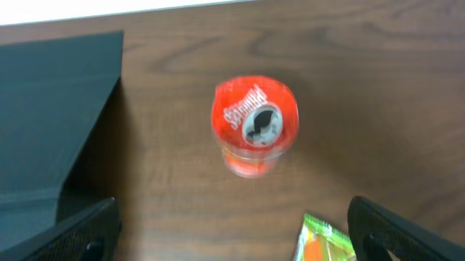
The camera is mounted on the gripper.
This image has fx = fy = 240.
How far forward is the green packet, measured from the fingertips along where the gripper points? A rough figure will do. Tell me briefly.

Still 4 inches.

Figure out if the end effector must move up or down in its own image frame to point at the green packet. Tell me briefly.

Down, in the image.

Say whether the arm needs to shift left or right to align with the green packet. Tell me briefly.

Right, as far as I can tell.

